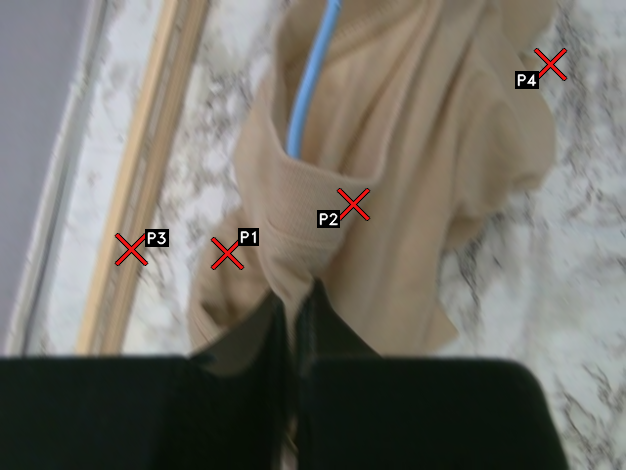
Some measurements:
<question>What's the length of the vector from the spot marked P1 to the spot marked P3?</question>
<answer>10.0 in</answer>
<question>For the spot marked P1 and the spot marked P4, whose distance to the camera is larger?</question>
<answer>The spot marked P4</answer>
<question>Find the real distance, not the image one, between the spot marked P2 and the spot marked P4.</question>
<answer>10.7 in</answer>
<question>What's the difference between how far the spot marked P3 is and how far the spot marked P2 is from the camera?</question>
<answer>9.6 in</answer>
